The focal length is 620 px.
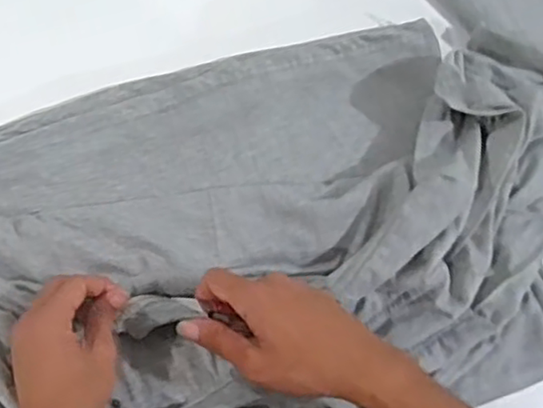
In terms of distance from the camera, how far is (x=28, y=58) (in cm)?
61.1

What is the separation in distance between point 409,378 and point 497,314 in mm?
172

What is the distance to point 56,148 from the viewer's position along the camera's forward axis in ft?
1.800

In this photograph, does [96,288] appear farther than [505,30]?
No

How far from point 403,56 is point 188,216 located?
27.4 centimetres

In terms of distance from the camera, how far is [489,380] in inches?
23.89

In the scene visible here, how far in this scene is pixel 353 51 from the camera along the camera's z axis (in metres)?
0.630

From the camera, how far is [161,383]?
0.523 m

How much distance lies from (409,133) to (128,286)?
301 millimetres

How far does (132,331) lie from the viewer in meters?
0.516

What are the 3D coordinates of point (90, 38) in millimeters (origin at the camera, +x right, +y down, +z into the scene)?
(-197, -181, 637)

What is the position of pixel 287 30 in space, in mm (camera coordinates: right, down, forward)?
(15, -187, 660)

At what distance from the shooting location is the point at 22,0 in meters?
0.608

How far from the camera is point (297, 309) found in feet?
1.537

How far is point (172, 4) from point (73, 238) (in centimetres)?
28.9

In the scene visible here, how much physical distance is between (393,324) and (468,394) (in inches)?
3.52

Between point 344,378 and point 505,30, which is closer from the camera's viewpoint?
point 344,378

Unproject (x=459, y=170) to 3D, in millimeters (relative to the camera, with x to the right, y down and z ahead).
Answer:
(155, -32, 573)

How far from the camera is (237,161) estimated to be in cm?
60.1

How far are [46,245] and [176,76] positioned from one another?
203 mm
